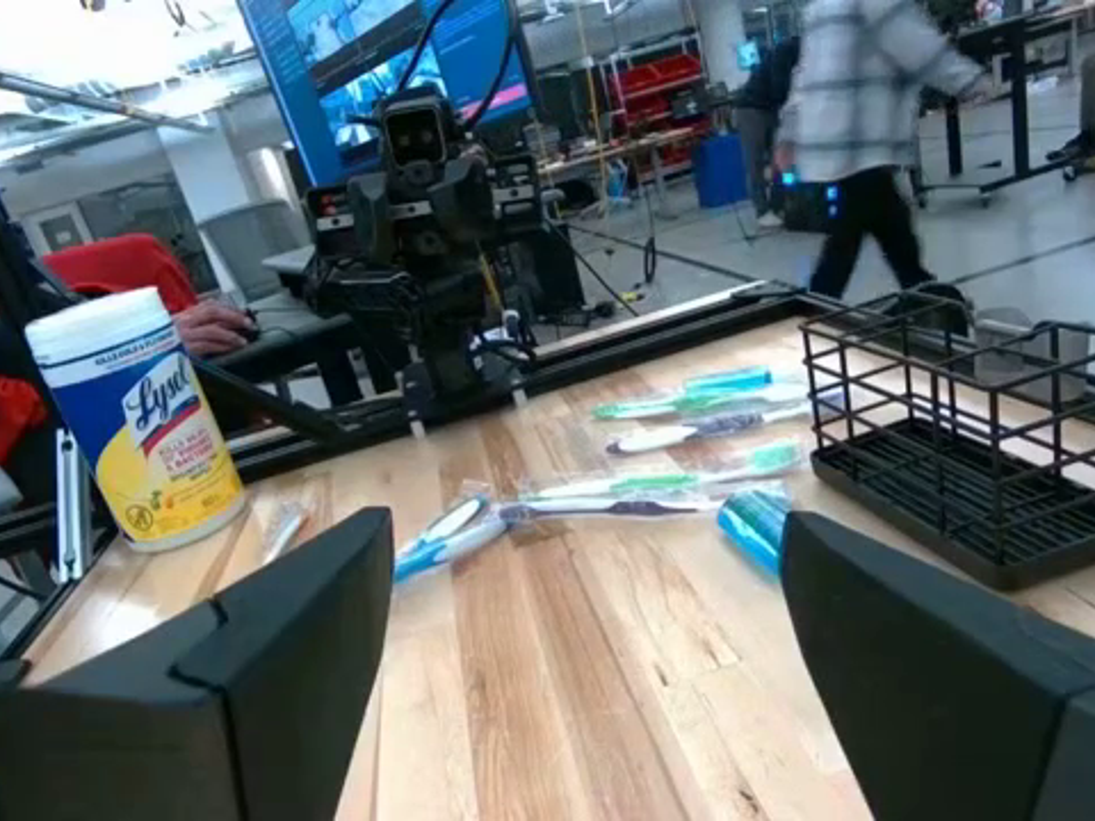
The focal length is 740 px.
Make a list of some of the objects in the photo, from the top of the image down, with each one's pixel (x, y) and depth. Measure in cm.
computer monitor: [327, 64]; 135.5 cm
computer monitor: [687, 103]; 534.0 cm
blue bin: [719, 165]; 556.5 cm
gray office chair: [245, 236]; 273.6 cm
Lysol wipes canister: [117, 370]; 59.0 cm
blue cylindrical package: [749, 377]; 64.1 cm
packaged toothbrush: [783, 393]; 60.2 cm
packaged toothbrush: [774, 459]; 50.4 cm
packaged toothbrush: [564, 507]; 51.9 cm
packaged toothbrush: [290, 516]; 63.1 cm
packaged toothbrush: [471, 523]; 53.4 cm

